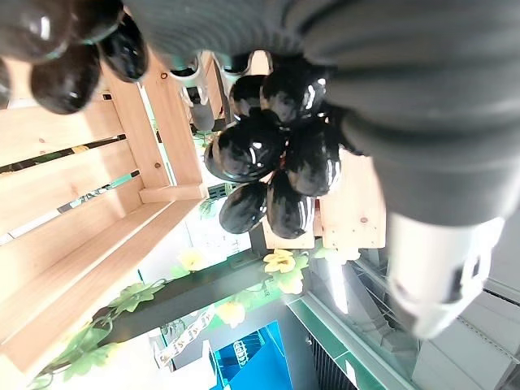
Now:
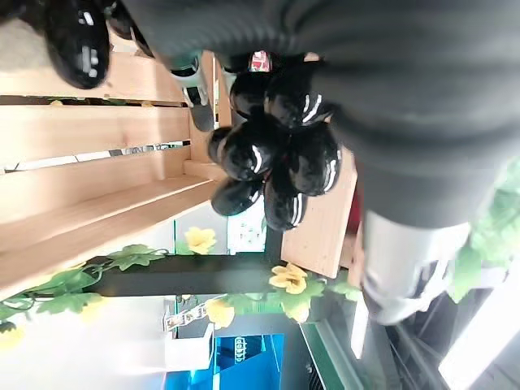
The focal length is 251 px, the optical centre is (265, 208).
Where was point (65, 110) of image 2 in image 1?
[6, 180]
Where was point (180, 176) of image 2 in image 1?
[141, 207]
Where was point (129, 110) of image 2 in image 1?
[69, 159]
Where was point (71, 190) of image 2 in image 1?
[38, 257]
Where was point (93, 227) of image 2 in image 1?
[82, 284]
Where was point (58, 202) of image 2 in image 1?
[30, 273]
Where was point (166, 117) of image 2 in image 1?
[109, 154]
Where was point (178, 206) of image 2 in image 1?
[155, 236]
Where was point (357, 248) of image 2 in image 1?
[323, 217]
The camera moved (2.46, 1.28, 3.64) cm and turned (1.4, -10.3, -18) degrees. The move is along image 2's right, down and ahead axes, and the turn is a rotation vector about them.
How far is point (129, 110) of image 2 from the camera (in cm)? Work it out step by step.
In image 1: (69, 159)
Lens distortion: small
With the camera's turn undone = (69, 159) rotated by (-1.4, 10.3, 18) degrees = (154, 125)
Parallax in x = 154 - 129 = 25 px
Pixels from centre = 154 - 265 = -111 px
Depth = (focal length * move right - pixels from centre * move ahead) / parallax = (251 * 2.46 - (-111) * 3.64) / 25 = (617.46 - (-404.04)) / 25 = 1021.5 / 25 = 40.9 cm
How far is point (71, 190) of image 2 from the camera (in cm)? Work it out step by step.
In image 1: (38, 257)
Lens distortion: small
With the camera's turn undone = (38, 257) rotated by (-1.4, 10.3, 18) degrees = (104, 200)
Parallax in x = 104 - 71 = 33 px
Pixels from centre = 104 - 265 = -161 px
Depth = (focal length * move right - pixels from centre * move ahead) / parallax = (251 * 2.46 - (-161) * 3.64) / 33 = (617.46 - (-586.04)) / 33 = 1203.5 / 33 = 36.5 cm
